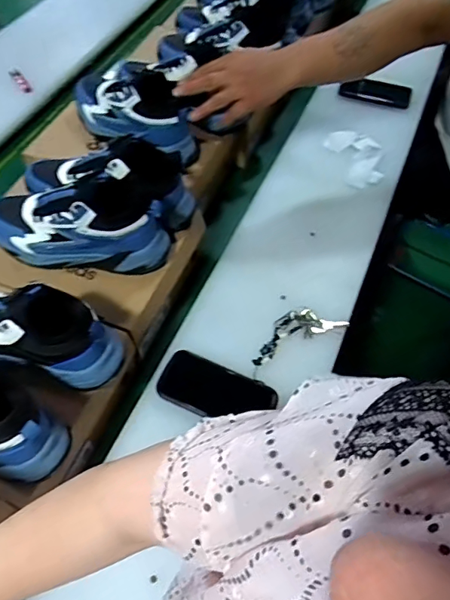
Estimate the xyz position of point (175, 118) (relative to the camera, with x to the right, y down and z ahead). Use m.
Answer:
(-0.080, -0.288, 0.776)

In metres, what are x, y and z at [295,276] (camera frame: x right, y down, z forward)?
(0.121, -0.040, 0.837)

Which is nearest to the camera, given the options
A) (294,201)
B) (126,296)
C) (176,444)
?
(176,444)

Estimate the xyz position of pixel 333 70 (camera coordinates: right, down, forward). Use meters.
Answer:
(0.180, -0.380, 0.816)

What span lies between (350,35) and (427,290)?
1036 millimetres

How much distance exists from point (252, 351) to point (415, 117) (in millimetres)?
724

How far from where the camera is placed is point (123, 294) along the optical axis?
2.309 ft

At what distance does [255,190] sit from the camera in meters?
0.97

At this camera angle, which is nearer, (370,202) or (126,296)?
(126,296)

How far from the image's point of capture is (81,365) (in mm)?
584

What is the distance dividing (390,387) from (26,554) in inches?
11.19

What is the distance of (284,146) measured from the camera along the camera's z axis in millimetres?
1042

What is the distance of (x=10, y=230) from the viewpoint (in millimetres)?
689

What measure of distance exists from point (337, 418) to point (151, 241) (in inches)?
20.89

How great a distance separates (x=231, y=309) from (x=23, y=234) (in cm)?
32.8

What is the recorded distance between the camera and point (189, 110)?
78.2 cm

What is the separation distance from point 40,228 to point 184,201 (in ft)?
0.69

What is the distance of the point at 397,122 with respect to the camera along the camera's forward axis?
3.464ft

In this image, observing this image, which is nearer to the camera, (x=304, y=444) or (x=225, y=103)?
(x=304, y=444)

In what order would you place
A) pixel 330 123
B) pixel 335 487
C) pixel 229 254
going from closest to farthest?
pixel 335 487 < pixel 229 254 < pixel 330 123

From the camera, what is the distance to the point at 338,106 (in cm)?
108.7

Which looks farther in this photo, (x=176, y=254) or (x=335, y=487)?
(x=176, y=254)

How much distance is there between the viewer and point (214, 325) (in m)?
0.75
